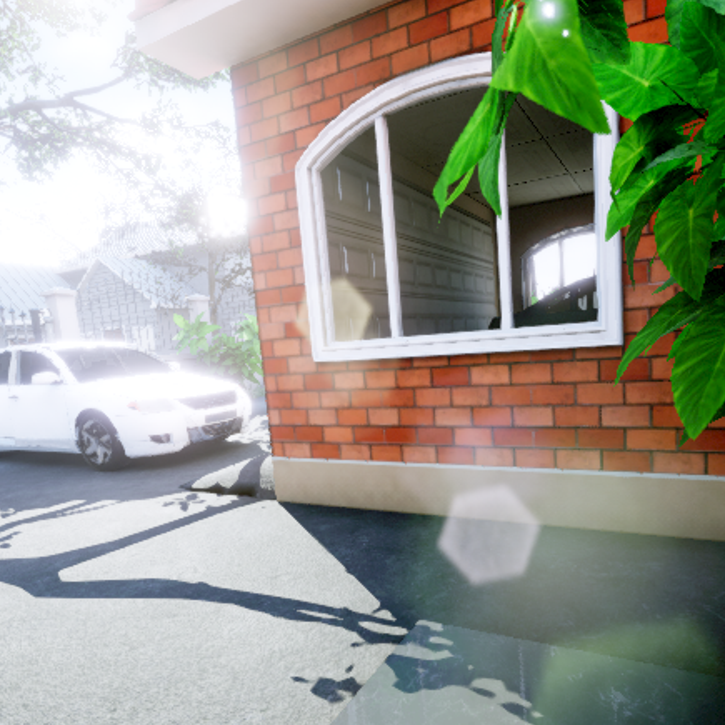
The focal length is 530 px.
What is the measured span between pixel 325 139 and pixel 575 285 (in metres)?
4.06

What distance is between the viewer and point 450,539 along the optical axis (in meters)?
2.97

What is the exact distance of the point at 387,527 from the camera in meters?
3.27

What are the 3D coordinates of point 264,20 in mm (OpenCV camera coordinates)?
(-576, -2036, 3477)

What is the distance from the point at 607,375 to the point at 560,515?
0.86 m

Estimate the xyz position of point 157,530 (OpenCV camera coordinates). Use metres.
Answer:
(-1.39, 1.17, 3.65)

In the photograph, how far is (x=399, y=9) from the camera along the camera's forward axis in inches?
131

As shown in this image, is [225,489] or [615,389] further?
[225,489]

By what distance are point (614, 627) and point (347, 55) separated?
3.48m

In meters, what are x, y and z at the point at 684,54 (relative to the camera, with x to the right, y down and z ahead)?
(0.86, -0.81, 1.44)

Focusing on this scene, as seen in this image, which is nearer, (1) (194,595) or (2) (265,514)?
(1) (194,595)

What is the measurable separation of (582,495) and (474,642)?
154cm

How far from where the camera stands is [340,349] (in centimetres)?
365

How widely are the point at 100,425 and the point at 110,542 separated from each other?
2.72 metres

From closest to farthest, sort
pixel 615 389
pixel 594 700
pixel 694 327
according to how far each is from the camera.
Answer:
pixel 694 327
pixel 594 700
pixel 615 389

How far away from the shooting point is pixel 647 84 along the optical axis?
1.48m

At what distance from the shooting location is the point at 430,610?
2186mm

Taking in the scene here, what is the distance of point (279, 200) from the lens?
152 inches

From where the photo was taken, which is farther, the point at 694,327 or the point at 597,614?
the point at 597,614

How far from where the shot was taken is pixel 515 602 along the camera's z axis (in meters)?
2.18

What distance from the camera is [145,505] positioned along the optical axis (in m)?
4.32

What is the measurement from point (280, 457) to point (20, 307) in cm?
2866

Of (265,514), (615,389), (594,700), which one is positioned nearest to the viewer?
(594,700)
